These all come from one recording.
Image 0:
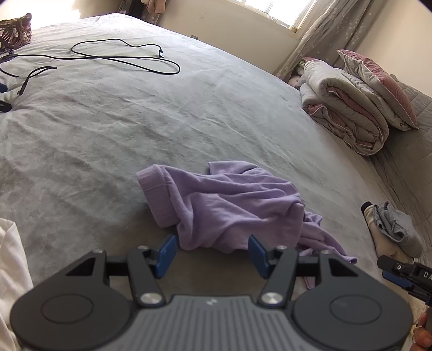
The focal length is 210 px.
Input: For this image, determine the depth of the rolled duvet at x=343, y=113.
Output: 84.3 centimetres
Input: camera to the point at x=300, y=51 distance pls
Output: 176.6 centimetres
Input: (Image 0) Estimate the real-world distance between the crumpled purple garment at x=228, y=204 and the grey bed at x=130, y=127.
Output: 20.1 centimetres
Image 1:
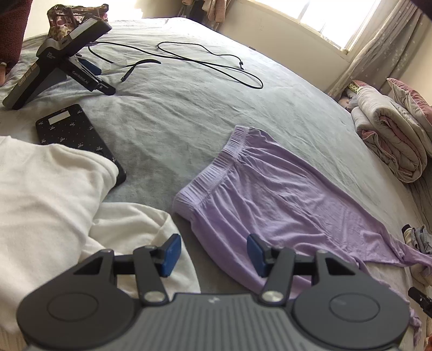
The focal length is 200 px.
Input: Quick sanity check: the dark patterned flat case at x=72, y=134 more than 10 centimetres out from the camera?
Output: Yes
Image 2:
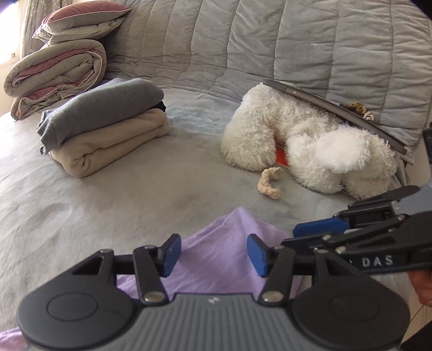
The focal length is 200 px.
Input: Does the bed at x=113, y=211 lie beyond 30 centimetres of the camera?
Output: No
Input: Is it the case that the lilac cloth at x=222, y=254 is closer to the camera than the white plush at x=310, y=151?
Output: Yes
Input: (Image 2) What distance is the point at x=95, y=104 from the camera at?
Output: 21.4 centimetres
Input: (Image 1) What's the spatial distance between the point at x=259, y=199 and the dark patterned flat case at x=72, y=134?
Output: 25.2 centimetres
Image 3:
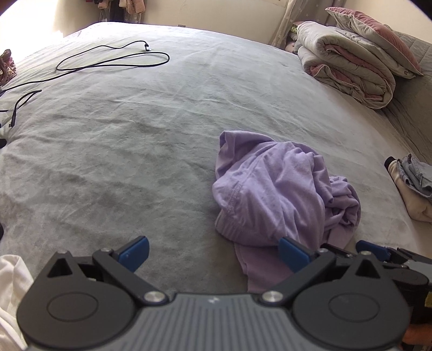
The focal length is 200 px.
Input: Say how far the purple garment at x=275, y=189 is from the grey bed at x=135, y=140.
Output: 19.2 centimetres
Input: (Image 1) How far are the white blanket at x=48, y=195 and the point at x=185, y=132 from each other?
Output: 21.7 centimetres
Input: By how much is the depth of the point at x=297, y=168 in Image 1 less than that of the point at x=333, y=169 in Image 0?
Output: 22.2 centimetres
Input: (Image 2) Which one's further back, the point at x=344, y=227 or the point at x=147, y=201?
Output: The point at x=147, y=201
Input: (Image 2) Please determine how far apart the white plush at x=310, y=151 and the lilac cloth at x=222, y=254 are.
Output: 18.1 centimetres
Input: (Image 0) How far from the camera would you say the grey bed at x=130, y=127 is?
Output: 30.4 centimetres
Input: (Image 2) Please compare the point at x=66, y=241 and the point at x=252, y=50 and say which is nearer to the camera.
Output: The point at x=66, y=241
